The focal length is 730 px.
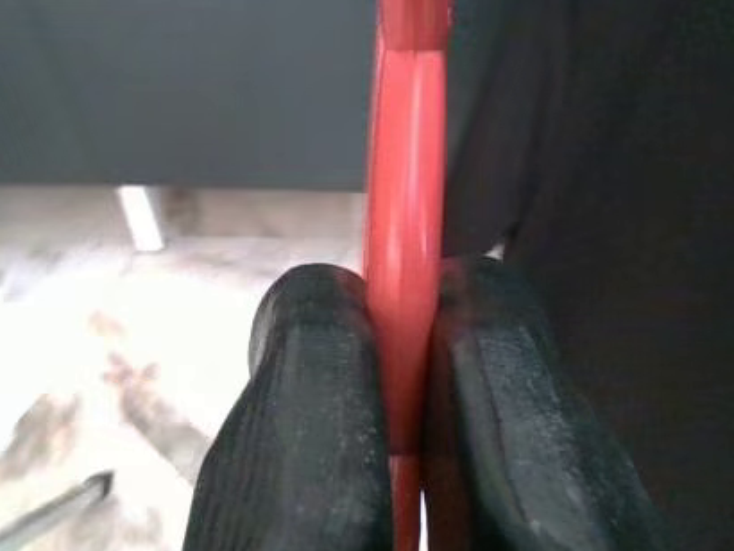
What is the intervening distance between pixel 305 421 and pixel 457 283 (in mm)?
31

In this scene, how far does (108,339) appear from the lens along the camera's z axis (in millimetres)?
1017

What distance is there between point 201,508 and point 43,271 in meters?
1.15

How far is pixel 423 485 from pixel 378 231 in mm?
29

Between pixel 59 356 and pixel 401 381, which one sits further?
pixel 59 356

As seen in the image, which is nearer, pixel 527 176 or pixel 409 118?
pixel 409 118

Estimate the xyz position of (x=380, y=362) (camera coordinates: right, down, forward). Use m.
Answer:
(0.001, 0.010, 0.082)

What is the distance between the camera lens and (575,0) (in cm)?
34.1

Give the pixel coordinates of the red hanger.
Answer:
(405,181)

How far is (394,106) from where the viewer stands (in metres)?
0.08

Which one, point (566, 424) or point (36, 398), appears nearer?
point (566, 424)

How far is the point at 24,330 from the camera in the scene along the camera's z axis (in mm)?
1029

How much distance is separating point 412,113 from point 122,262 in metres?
1.10

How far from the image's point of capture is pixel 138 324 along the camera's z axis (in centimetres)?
103.2

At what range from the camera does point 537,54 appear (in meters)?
0.37

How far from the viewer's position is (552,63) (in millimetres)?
370

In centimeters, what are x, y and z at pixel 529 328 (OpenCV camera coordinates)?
(1.7, 0.5, 7.7)

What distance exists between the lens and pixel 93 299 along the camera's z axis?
3.485ft
